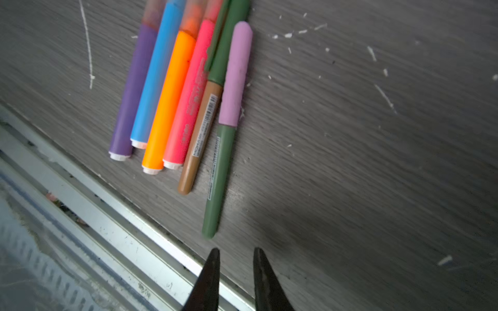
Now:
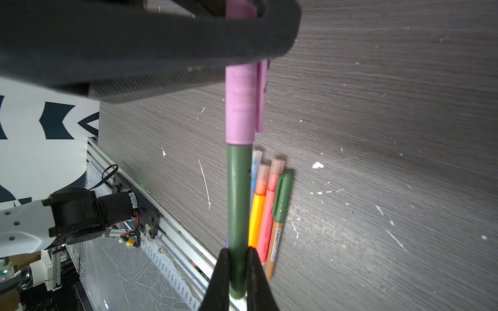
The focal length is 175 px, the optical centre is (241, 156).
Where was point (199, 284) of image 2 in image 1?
[57, 230]
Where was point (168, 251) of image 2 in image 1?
[1, 181]
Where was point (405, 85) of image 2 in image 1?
out of view
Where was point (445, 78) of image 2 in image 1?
out of view
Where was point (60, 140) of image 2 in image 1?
out of view
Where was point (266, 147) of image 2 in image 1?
out of view
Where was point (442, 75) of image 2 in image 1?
out of view
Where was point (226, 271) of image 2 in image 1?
on the gripper
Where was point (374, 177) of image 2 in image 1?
[373, 1]
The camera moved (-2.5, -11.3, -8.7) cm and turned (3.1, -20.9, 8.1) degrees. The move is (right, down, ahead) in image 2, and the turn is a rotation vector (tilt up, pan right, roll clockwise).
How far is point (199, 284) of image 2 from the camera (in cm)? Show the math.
In image 1: (57, 230)
Lens distortion: small, but non-square pixels can throw off triangulation
Depth: about 31.0 cm
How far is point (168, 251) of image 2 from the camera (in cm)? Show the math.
In image 1: (1, 181)
Lens distortion: small, but non-square pixels can throw off triangulation
Depth: about 35.7 cm
